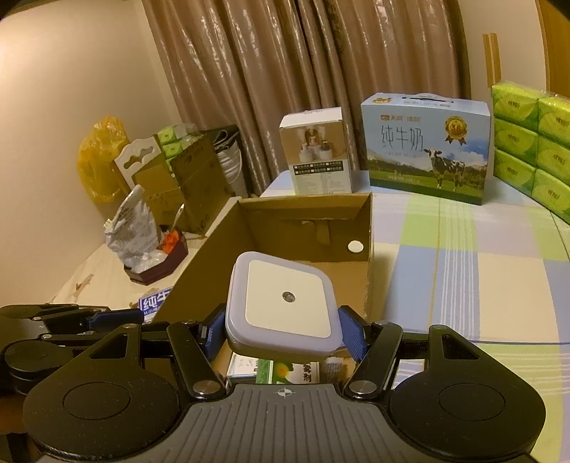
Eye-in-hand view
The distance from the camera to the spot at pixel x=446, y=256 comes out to 39.1 centimeters.
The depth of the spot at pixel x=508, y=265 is 33.0 centimeters.
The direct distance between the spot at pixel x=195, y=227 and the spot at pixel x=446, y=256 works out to 107.4 centimeters.
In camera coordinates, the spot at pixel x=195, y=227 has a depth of 120.5 centimeters.
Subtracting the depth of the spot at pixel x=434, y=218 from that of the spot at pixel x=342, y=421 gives -41.9 centimeters.
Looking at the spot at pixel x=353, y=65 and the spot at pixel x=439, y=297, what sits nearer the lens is the spot at pixel x=439, y=297.
